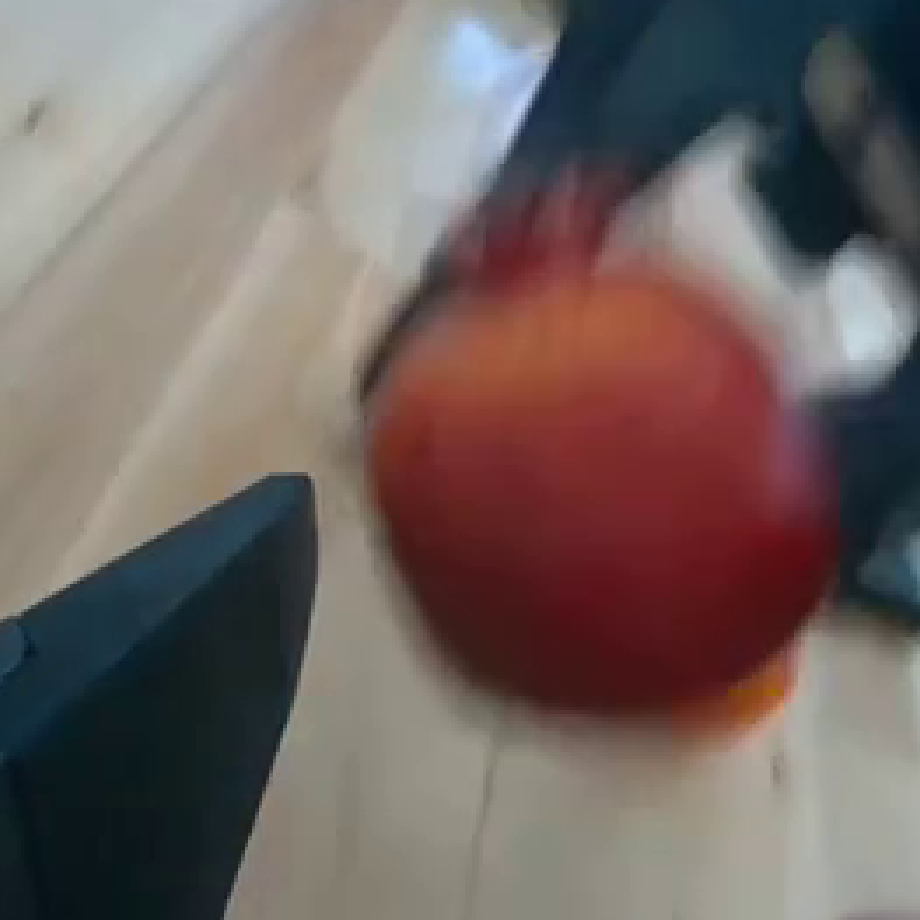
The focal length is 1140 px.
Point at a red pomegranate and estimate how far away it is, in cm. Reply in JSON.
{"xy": [603, 487], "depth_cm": 10.1}
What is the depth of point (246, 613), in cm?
8.7
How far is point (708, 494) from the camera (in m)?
0.101
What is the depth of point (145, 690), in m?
0.071
